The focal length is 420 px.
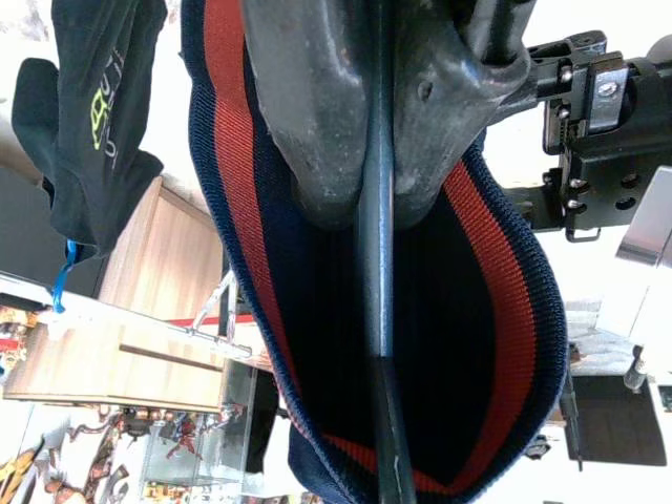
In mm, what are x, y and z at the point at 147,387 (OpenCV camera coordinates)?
(-564, 389, 1222)

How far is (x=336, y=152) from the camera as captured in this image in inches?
2.60

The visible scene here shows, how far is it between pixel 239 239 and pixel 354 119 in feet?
0.17

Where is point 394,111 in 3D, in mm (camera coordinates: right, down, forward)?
(8, -22, 63)

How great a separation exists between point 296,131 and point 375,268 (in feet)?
0.09

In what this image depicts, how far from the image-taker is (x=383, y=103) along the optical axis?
0.06 m

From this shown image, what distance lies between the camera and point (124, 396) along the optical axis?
1153mm

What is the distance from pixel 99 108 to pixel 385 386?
595 mm

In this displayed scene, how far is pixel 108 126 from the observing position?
565 mm

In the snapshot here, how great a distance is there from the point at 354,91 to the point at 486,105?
1.9 cm

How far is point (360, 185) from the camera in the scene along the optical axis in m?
0.07

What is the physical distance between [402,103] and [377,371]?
1.89 inches

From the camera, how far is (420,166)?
0.07 meters

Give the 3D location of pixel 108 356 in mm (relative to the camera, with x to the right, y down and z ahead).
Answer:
(-634, 276, 1140)

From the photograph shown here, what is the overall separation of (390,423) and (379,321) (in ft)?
0.06

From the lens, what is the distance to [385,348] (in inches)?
3.19

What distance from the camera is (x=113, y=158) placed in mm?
594

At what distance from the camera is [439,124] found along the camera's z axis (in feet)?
0.20
